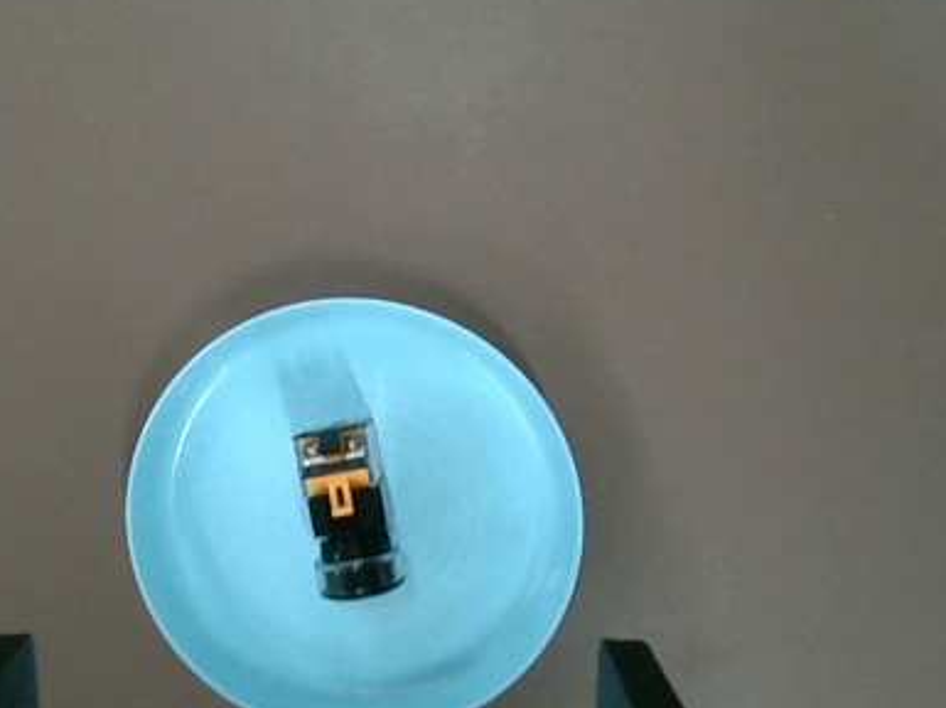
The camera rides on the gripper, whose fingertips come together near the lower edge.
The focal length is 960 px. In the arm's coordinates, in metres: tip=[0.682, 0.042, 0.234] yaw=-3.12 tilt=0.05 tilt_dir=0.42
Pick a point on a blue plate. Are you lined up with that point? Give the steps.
Blue plate: at (404, 662)
Spot straight below the gripper: (378, 420)
Offset right in the picture ≈ 0.009 m
Offset up in the picture ≈ -0.104 m
Picture right, in the arm's axes = (cos(yaw), sin(yaw)) = (cos(-3.12), sin(-3.12)) = (-1.000, -0.022)
Picture up, in the arm's axes = (-sin(yaw), cos(yaw)) = (0.022, -1.000)
Move = offset right × picture right + offset up × picture up = 0.009 × (-1.000, -0.022) + (-0.104) × (0.022, -1.000) = (-0.011, 0.104) m
New position = tip + move = (0.682, 0.042) + (-0.011, 0.104) = (0.671, 0.146) m
Distance to move = √((-0.011)² + 0.104²) = 0.105 m
Lined up (within 0.02 m)? 0.105 ≥ 0.02, so no
